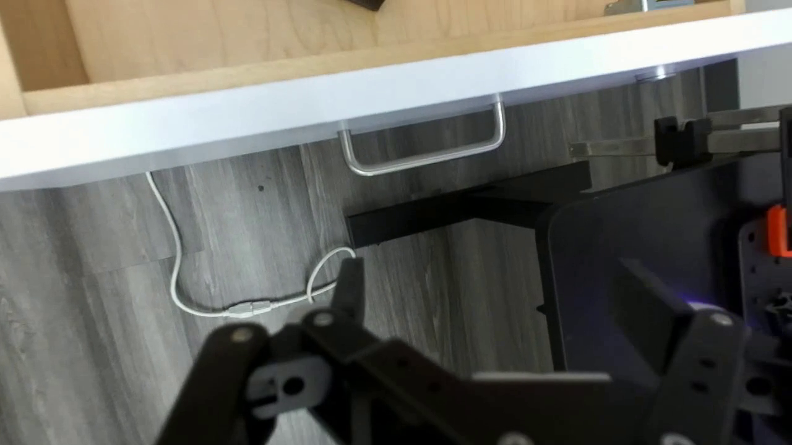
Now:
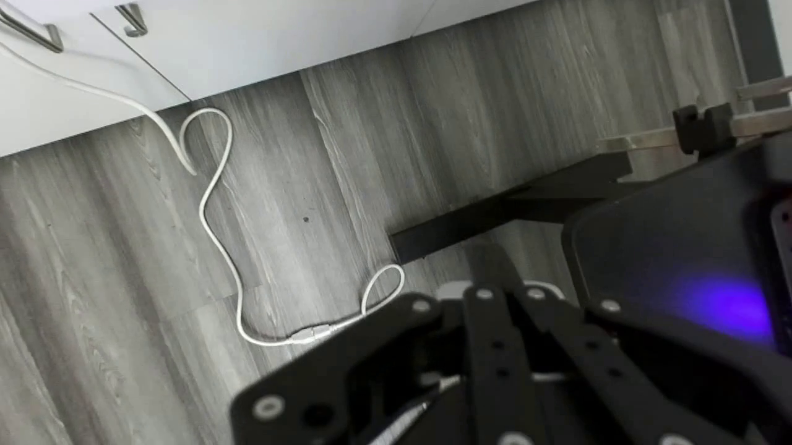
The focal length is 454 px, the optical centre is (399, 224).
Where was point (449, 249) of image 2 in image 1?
[405, 239]
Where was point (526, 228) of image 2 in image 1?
[482, 228]
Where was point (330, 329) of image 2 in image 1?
[271, 306]
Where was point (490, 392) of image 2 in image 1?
on the gripper
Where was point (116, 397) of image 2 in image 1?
[21, 352]
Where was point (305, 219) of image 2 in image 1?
[261, 187]
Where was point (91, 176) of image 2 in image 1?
hidden
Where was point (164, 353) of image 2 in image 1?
[84, 310]
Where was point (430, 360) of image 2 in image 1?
on the gripper
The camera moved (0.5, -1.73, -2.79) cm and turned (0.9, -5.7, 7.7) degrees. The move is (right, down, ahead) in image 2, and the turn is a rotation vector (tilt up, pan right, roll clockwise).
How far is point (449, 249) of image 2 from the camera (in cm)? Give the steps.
In image 1: (405, 239)
Lens distortion: small
With the camera's turn undone = (405, 239) rotated by (-0.9, 5.7, -7.7) degrees = (453, 242)
Shift in y = 242 - 249 = -7 px, too small to triangulate
Depth: about 107.0 cm
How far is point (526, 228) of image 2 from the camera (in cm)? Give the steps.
In image 1: (482, 228)
Lens distortion: small
With the camera's turn undone = (482, 228) rotated by (-0.9, 5.7, -7.7) degrees = (530, 221)
Shift in y = 221 - 228 = -7 px, too small to triangulate
Depth: about 109.7 cm
